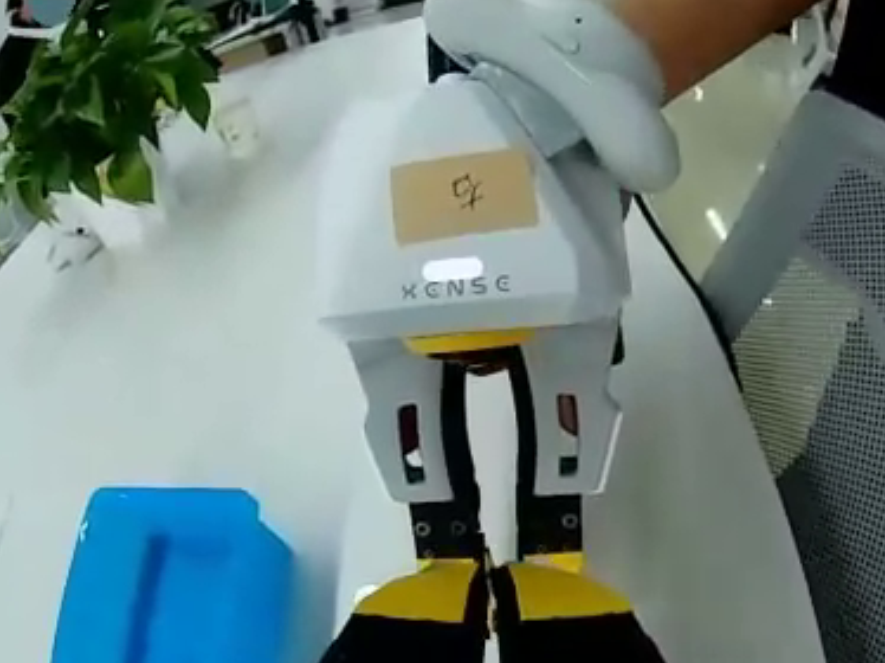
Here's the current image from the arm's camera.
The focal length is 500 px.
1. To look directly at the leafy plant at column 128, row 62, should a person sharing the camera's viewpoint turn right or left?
Left
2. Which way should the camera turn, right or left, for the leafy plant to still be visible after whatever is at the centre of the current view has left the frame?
Left
